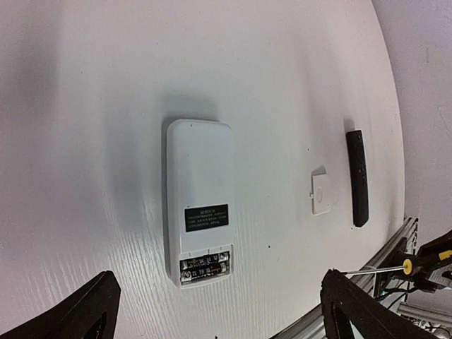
Which side of the slim black remote is its near side to the gripper, right or left, as the camera sees it?
=> left
Suppose you trimmed away the right half of the picture. Would most of the slim black remote remain?
=> no
